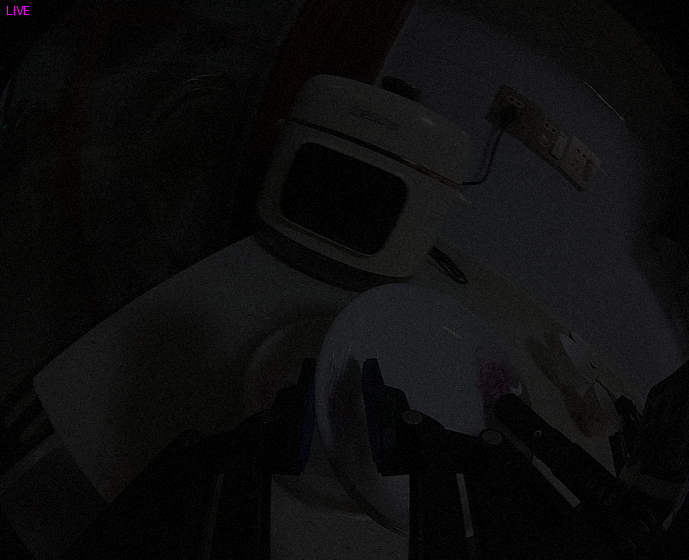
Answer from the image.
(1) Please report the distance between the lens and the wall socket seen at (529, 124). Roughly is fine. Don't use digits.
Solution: thirteen inches
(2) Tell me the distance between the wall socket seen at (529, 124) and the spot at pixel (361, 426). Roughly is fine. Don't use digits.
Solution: twenty-two inches
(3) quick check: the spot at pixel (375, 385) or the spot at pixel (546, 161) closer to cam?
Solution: the spot at pixel (375, 385)
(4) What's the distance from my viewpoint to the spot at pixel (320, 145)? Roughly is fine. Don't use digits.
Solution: eight inches
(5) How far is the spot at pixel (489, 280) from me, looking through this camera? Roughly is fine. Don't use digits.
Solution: nineteen inches
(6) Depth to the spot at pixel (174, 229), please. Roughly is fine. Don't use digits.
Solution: twenty-four inches
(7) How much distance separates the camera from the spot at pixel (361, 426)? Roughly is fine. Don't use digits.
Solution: four inches
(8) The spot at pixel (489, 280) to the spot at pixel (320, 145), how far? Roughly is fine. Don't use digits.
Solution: eighteen inches
